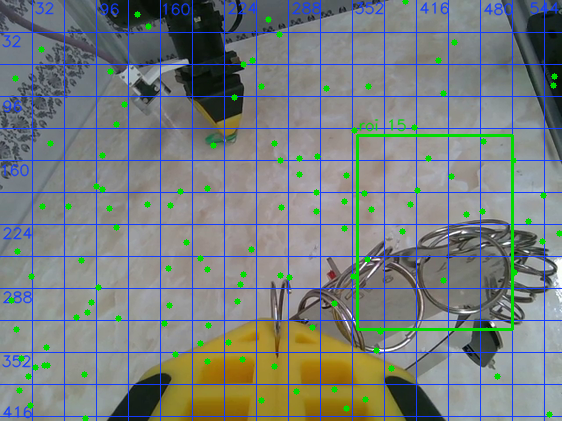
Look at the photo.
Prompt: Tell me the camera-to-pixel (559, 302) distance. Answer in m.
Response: 0.243 m

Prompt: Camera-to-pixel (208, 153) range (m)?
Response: 0.477 m

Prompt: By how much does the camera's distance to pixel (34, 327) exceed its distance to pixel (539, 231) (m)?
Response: 0.137 m

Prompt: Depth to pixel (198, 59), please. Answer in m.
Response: 0.386 m

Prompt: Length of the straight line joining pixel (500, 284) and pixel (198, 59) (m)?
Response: 0.368 m

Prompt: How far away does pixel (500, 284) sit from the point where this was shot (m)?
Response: 0.128 m

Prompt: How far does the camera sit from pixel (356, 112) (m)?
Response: 0.420 m

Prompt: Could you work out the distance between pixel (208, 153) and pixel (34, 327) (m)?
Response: 0.302 m

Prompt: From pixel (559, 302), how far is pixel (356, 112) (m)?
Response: 0.276 m

